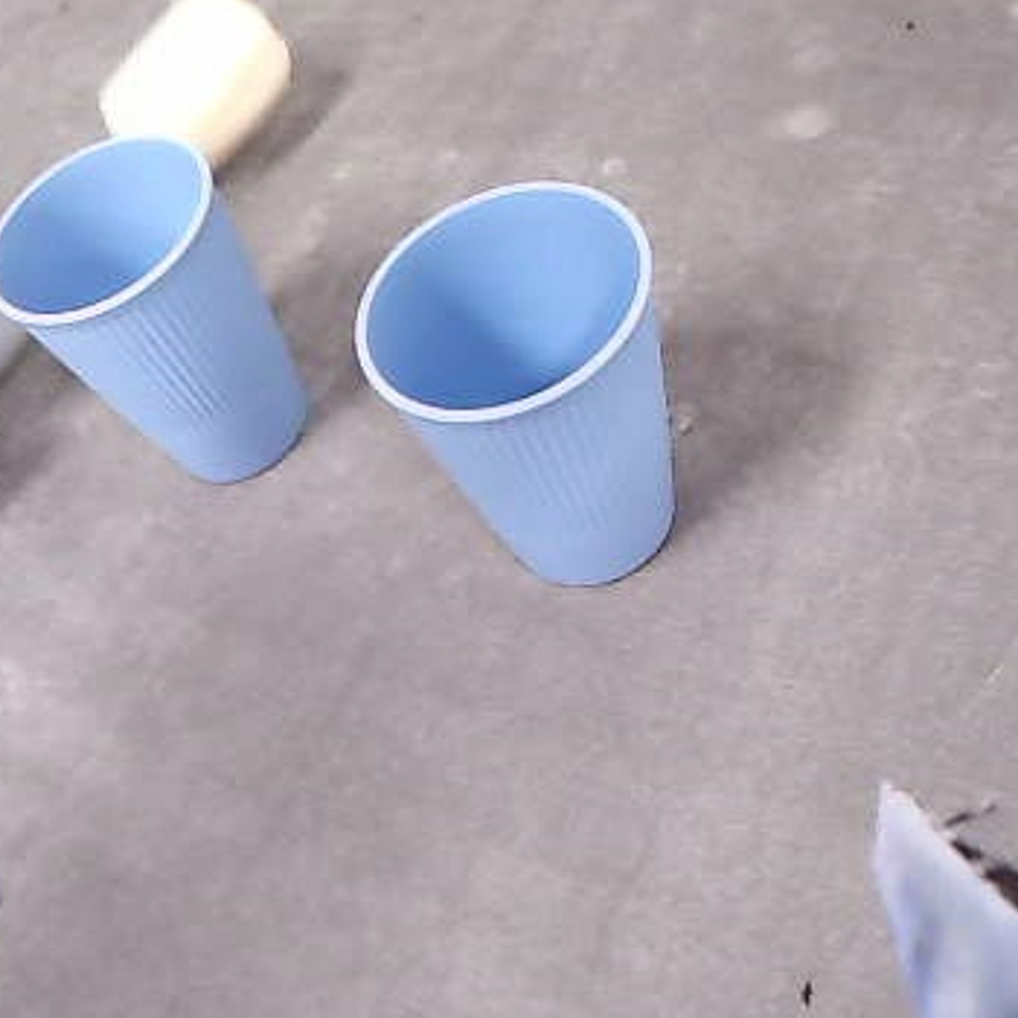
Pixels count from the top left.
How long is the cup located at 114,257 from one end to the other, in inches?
about 4.8 inches
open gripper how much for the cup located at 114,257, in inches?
about 2.8 inches
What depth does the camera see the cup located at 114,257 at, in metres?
about 0.469 metres
